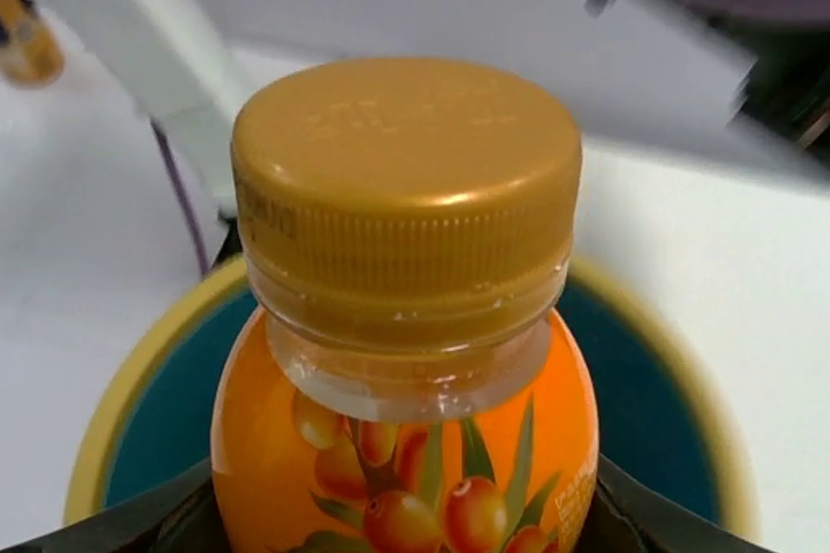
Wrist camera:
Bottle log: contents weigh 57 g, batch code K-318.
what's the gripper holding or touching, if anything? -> Looks like the orange-labeled bottle
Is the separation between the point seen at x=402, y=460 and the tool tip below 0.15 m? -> yes
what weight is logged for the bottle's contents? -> The contents are logged at 57 g.
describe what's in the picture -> A close-up of a bottle with a gold cap and an orange label showing berries and leaves, in front of a round teal thing with a yellow rim on a white surface.
